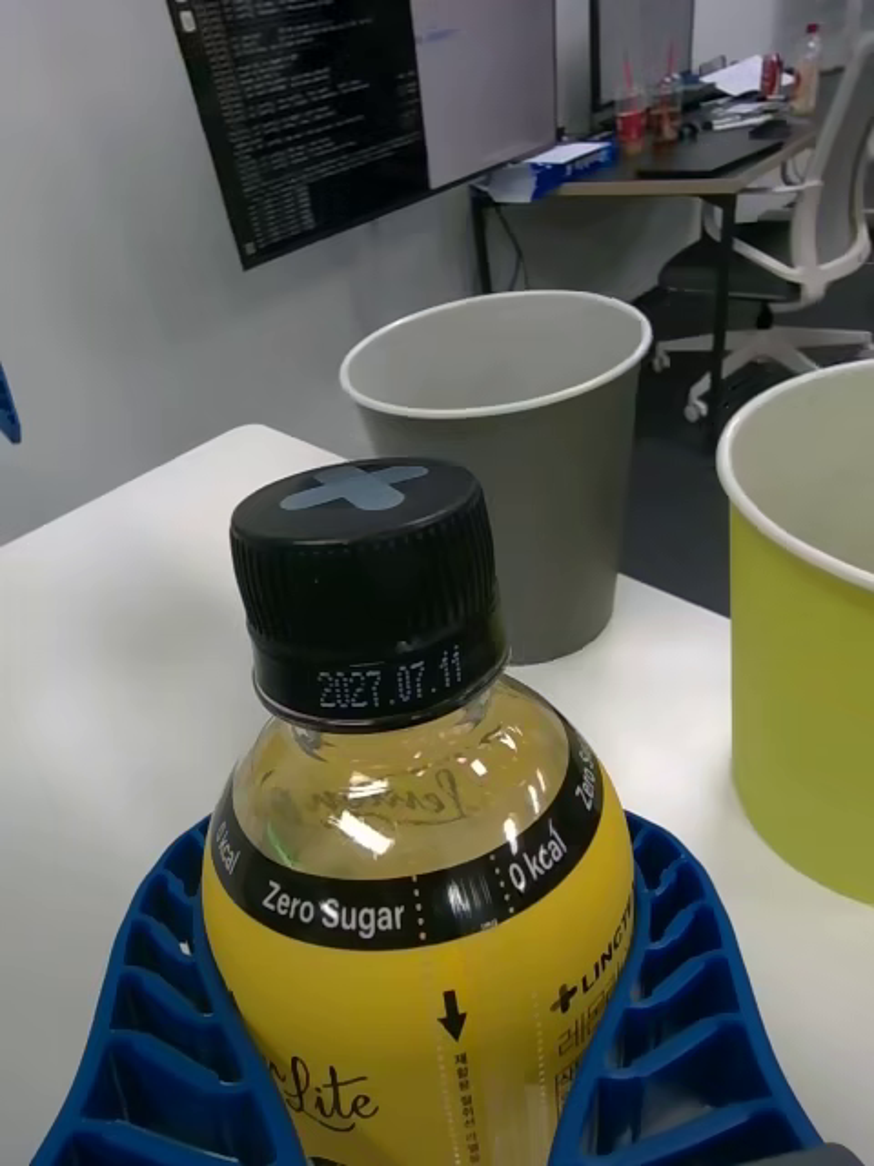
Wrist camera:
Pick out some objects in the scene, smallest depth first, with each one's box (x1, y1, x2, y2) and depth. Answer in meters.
- yellow-green paper cup: [717, 361, 874, 902]; 0.377 m
- gray paper cup: [340, 292, 652, 663]; 0.592 m
- desk: [0, 426, 874, 1164]; 0.602 m
- black monitor screen: [168, 0, 557, 268]; 1.435 m
- desk: [470, 71, 841, 445]; 1.825 m
- white office chair: [654, 33, 874, 421]; 1.982 m
- black computer mouse: [750, 118, 792, 140]; 2.039 m
- red plastic cup: [615, 91, 646, 155]; 2.051 m
- black monitor screen: [590, 0, 696, 113]; 2.235 m
- clear plastic bottle: [790, 24, 823, 117]; 2.244 m

